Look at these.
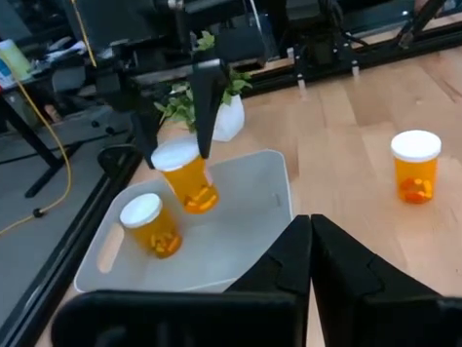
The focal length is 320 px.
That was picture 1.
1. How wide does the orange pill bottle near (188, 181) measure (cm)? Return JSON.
{"value_cm": 3.7}
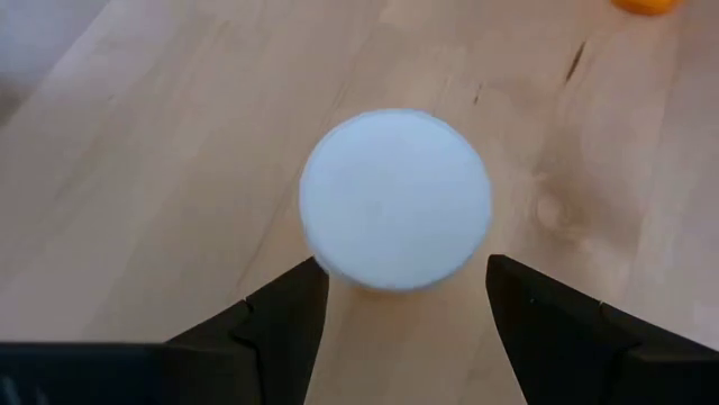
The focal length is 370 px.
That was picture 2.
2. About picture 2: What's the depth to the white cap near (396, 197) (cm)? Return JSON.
{"value_cm": 8.4}
